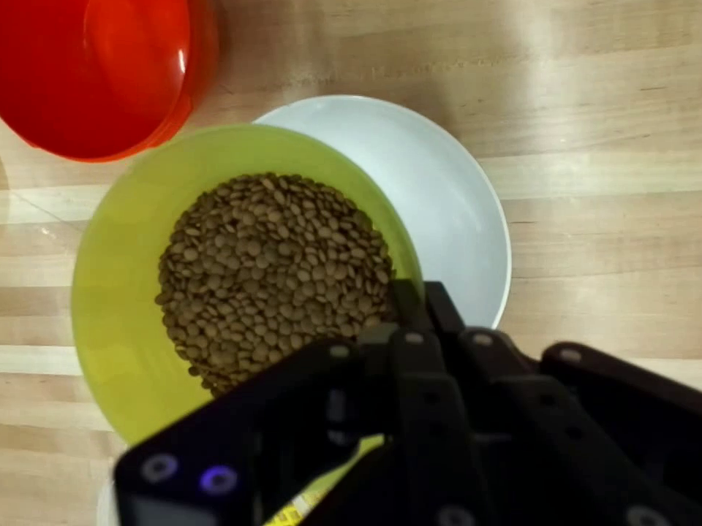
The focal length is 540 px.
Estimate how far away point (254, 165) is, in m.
0.202
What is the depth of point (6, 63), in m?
0.311
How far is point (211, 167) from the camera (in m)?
0.203
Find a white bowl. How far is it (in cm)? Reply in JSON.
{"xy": [426, 172], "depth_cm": 31.0}
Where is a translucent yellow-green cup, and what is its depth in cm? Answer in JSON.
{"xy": [146, 393], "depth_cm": 20.1}
